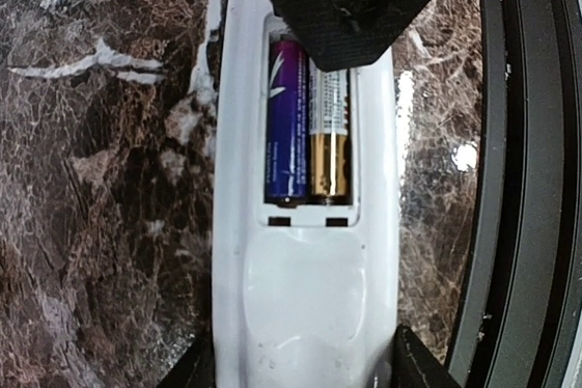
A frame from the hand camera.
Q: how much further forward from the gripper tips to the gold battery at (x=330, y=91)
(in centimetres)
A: Still 3 cm.
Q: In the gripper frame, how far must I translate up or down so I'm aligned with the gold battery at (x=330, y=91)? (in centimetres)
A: Go 7 cm up.
